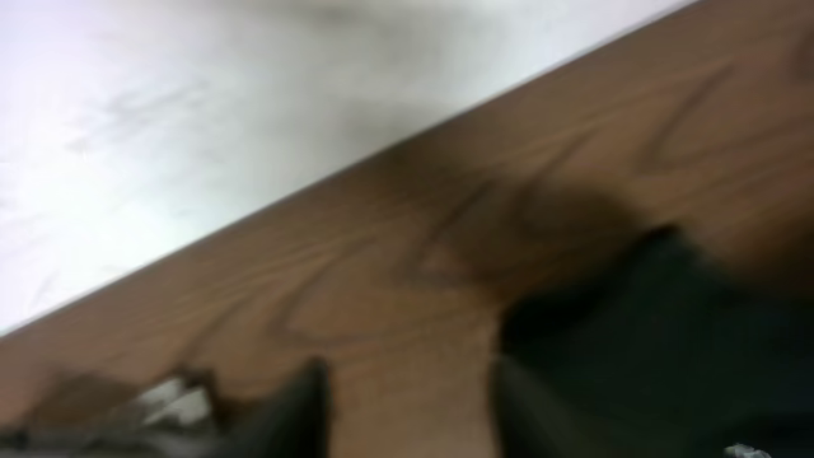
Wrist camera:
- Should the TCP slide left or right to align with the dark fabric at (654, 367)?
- Right for the dark fabric at (654, 367).
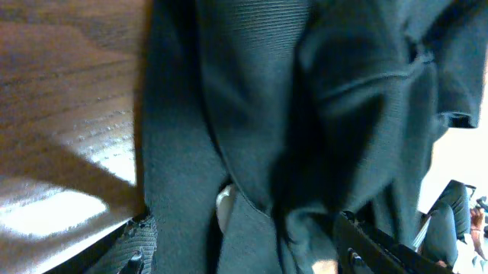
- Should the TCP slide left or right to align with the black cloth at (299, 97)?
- Right for the black cloth at (299, 97).
